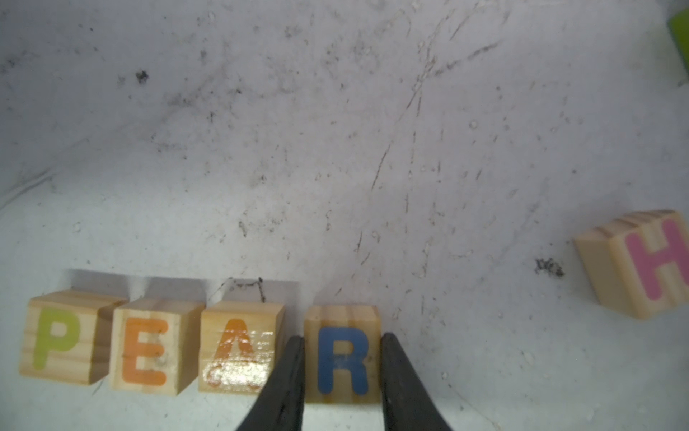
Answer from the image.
Work out where to send the fingers, relative to themselves, to reach the pale-wood orange-E block near (156, 327). Write numbers in words.

Left: seven centimetres, then up: one centimetre, then forward: zero centimetres.

